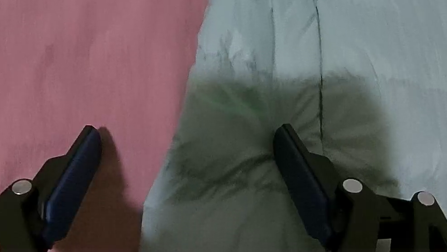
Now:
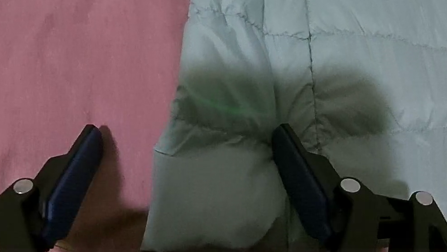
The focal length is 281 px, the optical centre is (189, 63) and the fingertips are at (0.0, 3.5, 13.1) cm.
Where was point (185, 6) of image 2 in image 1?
[192, 49]
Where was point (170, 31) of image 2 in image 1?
[175, 76]
